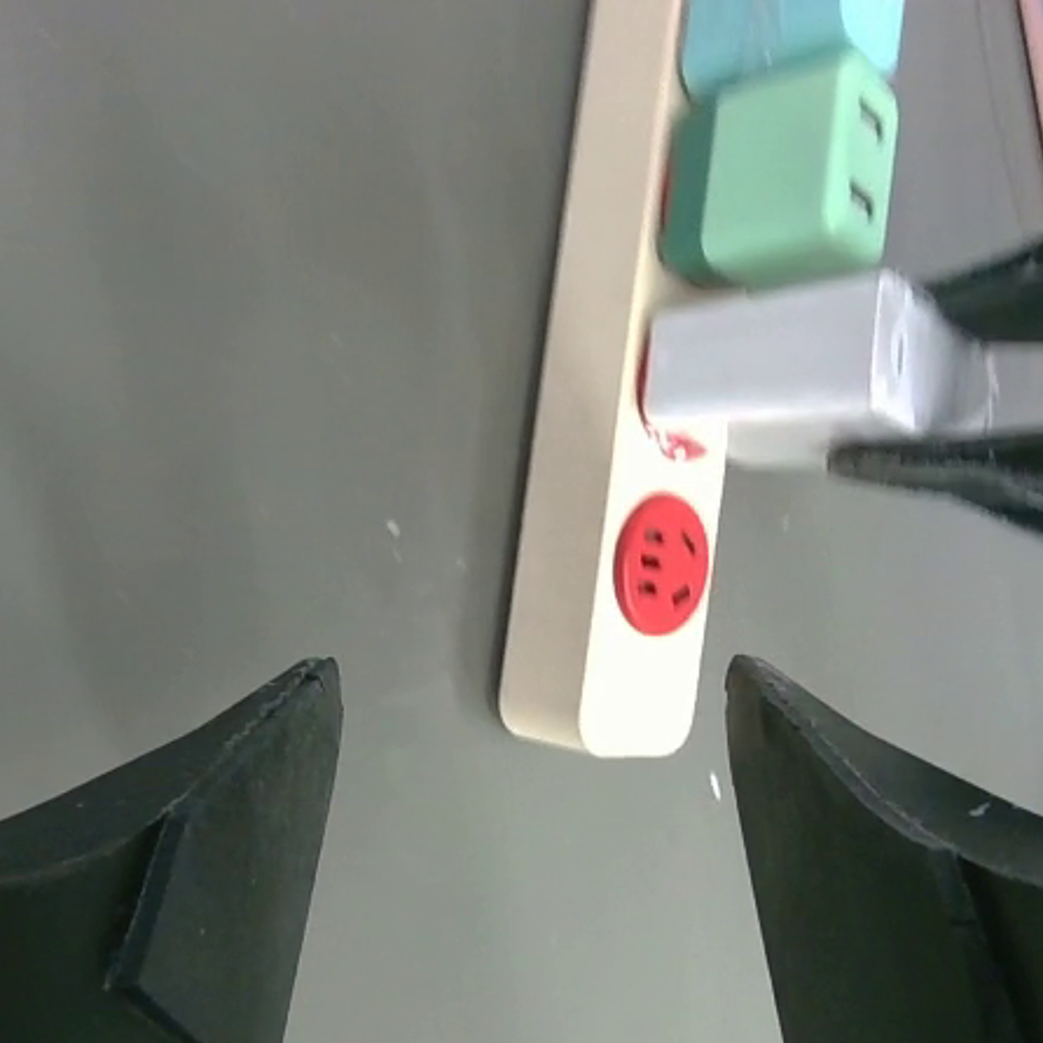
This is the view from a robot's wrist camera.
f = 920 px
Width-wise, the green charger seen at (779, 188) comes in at 4.9 centimetres.
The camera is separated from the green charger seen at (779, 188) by 19.4 centimetres.
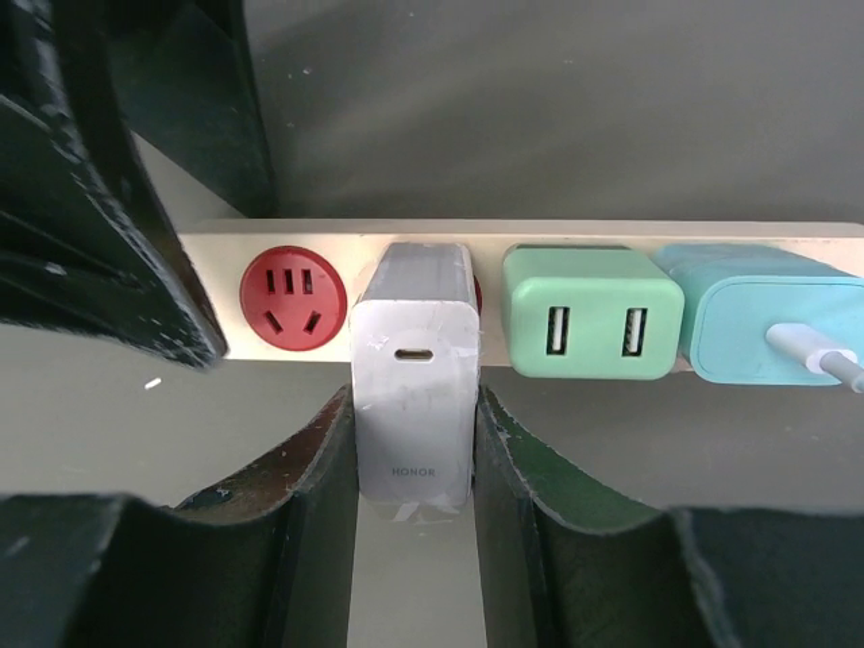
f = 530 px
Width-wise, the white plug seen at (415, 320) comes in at 2.8 centimetres.
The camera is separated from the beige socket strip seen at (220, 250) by 17.4 centimetres.
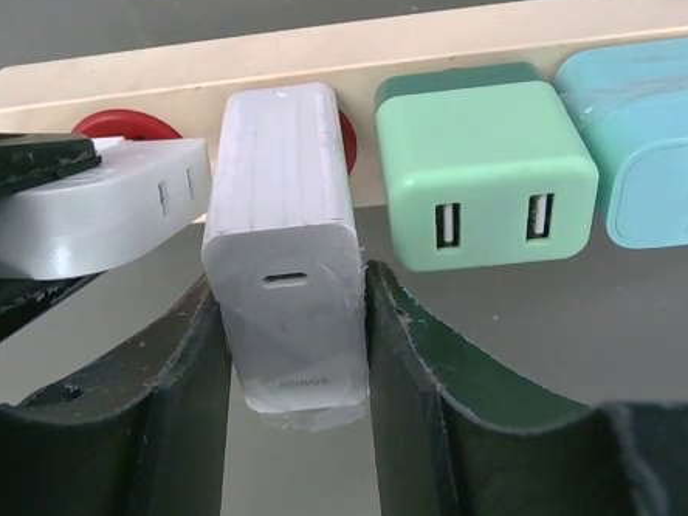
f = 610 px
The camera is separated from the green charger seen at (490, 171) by 11.6 centimetres.
